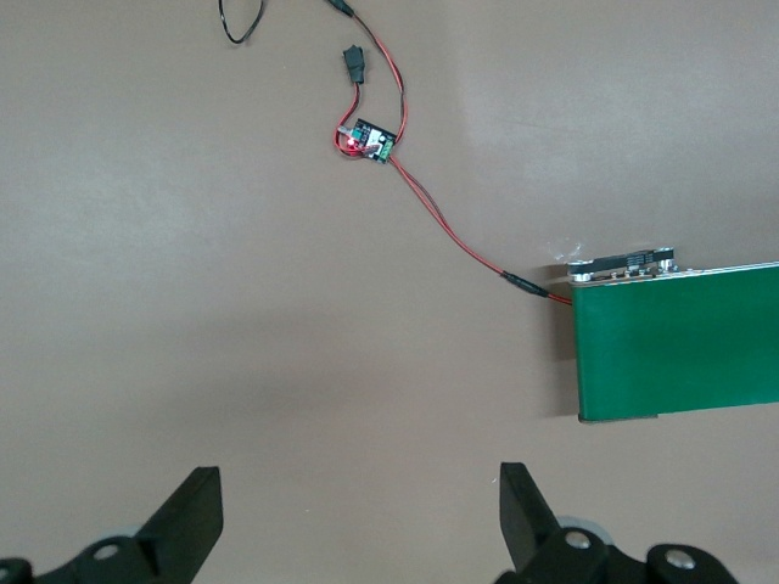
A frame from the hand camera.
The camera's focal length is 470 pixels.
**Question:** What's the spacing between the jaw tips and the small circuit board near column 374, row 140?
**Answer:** Something like 17.4in.

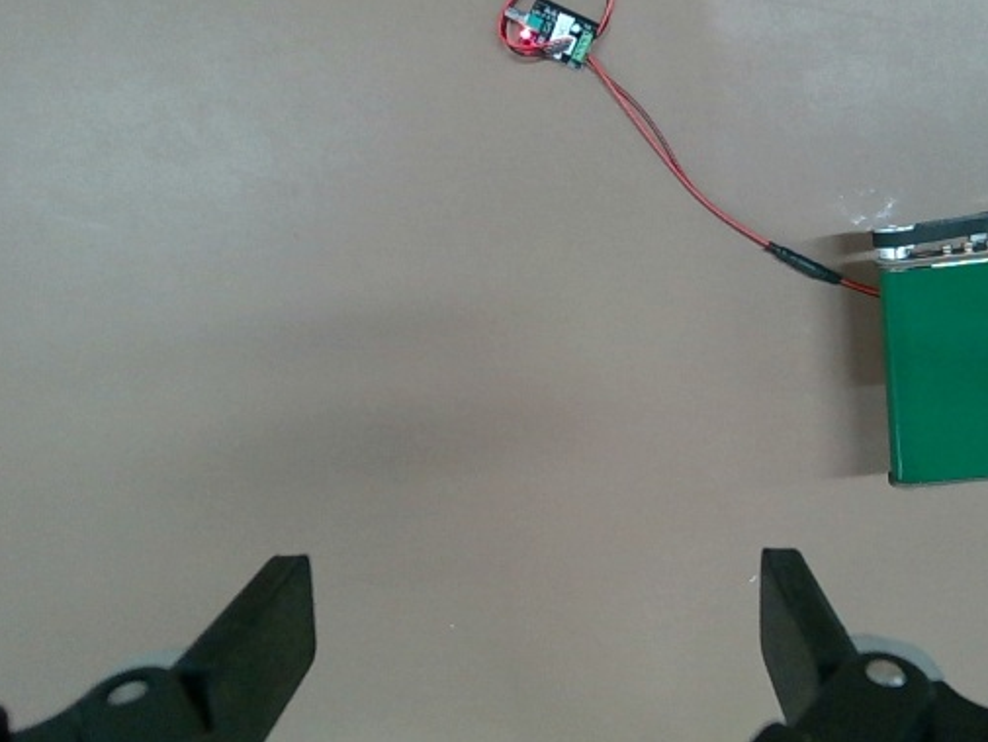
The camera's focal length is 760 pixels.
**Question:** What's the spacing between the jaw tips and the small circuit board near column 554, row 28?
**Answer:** Something like 17.5in.

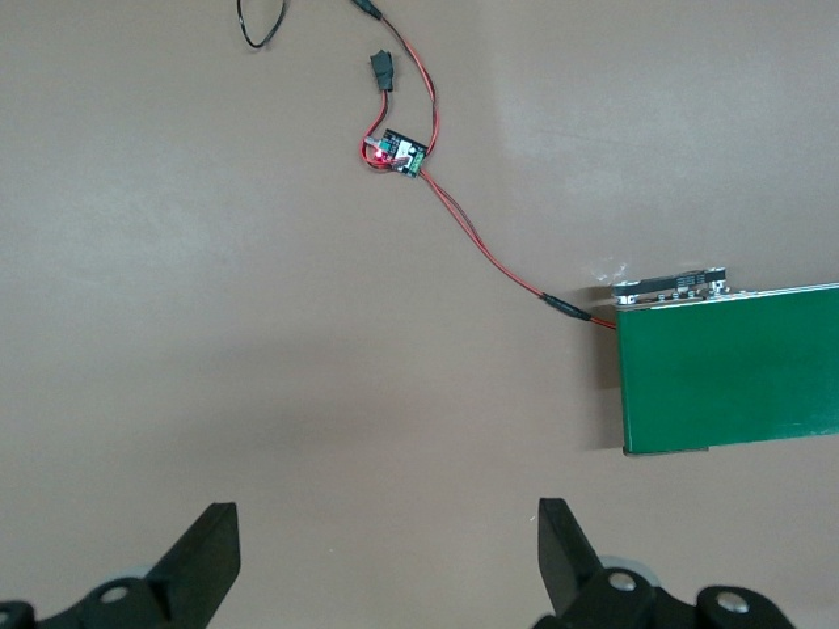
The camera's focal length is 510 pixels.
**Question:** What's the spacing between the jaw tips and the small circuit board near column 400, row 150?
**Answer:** Something like 17.5in.

